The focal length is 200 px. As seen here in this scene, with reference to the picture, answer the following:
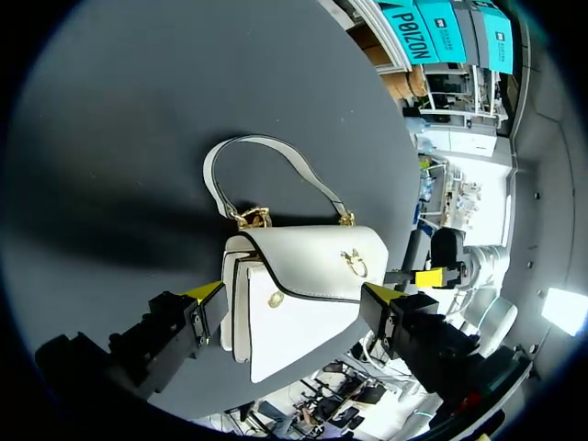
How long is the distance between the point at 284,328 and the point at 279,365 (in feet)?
0.161

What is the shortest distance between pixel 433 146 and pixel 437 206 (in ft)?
4.860

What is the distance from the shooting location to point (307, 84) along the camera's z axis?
186 mm

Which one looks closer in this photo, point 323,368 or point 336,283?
point 336,283

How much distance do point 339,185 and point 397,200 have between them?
11.64 inches

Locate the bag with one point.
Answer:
(312,277)

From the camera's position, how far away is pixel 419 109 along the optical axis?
2744mm

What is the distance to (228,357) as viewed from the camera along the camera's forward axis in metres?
0.178

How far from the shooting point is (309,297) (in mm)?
114

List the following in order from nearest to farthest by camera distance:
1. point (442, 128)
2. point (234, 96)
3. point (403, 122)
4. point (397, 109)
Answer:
point (234, 96) → point (397, 109) → point (403, 122) → point (442, 128)

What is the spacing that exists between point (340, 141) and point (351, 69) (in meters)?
0.144

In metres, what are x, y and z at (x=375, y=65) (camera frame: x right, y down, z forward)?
(0.416, -0.780, 0.697)

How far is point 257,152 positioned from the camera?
165 mm

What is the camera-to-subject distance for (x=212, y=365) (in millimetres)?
163

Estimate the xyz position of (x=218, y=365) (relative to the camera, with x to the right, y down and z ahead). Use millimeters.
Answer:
(-89, 173, 169)

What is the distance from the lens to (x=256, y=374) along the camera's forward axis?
0.131m

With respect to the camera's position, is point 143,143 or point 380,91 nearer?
point 143,143

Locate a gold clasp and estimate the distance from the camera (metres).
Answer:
[351, 265], 0.166 metres

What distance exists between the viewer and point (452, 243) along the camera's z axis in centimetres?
26.3
